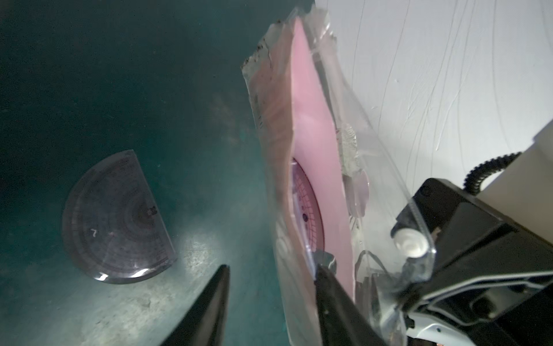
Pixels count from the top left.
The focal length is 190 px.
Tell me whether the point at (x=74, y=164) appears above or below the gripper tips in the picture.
above
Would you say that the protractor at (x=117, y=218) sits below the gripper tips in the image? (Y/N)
N
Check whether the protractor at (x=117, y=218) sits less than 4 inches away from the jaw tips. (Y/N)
N
